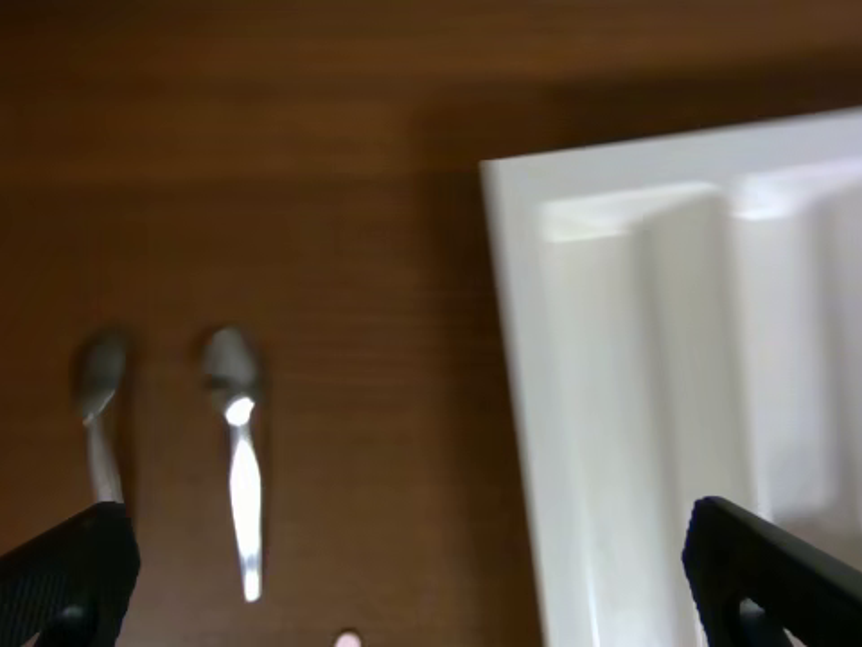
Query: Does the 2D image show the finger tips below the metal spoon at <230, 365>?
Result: Yes.
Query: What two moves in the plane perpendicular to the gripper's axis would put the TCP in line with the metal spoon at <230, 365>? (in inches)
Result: Left 3.6 in, down 2.9 in.
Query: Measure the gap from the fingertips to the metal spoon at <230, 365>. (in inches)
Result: Around 8.6 in.
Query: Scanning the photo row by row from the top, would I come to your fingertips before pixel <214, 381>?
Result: No.
